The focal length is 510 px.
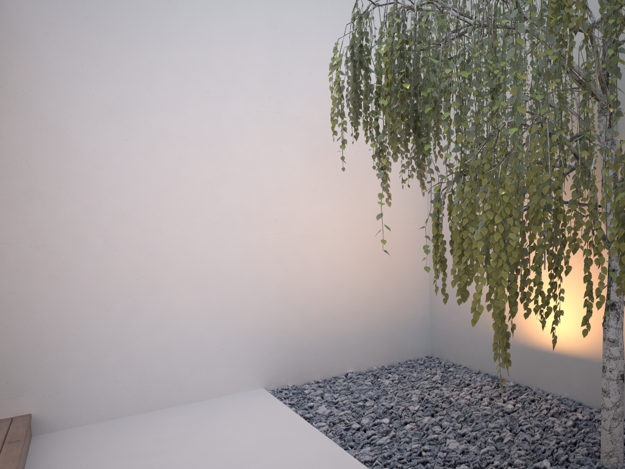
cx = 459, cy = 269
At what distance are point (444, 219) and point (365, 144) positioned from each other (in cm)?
89

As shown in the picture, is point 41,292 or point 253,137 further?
point 253,137

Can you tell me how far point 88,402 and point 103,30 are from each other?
88.9 inches

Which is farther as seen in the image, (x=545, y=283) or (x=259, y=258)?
(x=259, y=258)

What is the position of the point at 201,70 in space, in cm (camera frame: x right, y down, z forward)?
(-173, -133, 342)

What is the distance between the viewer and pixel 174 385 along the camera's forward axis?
3418 millimetres

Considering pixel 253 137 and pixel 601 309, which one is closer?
pixel 601 309

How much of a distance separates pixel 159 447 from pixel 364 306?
1.80m

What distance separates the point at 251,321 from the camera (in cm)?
369

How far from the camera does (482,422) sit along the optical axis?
2993 mm

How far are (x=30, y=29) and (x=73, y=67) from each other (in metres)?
0.26

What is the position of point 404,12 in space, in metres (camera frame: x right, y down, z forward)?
(-0.22, -0.96, 1.92)

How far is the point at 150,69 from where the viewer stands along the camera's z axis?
3252 millimetres

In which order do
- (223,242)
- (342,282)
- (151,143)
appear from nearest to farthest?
(151,143), (223,242), (342,282)

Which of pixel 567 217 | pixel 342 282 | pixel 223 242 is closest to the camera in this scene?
pixel 567 217

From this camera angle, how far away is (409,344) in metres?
4.50

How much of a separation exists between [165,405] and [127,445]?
0.61 metres

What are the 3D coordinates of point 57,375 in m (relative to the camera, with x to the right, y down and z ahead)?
(-2.36, 0.63, 3.05)

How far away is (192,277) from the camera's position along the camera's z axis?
3452 mm

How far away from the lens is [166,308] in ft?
11.1

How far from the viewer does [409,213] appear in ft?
14.5

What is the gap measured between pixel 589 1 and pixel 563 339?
2.06 m

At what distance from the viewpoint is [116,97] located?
315cm
